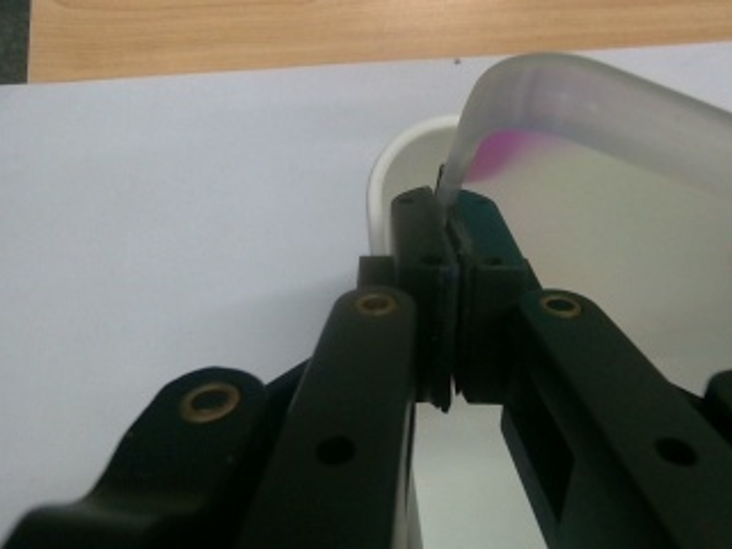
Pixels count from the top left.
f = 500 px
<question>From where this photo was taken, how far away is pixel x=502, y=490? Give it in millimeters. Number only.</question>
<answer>180</answer>
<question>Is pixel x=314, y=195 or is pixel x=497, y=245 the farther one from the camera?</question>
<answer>pixel x=314, y=195</answer>
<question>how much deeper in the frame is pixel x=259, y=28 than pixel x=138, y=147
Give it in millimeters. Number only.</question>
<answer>36</answer>
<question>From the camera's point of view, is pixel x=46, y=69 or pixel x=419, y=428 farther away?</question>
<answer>pixel x=46, y=69</answer>
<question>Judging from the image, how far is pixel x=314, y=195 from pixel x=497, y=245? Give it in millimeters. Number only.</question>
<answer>129</answer>
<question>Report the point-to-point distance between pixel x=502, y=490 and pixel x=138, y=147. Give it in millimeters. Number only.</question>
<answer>201</answer>
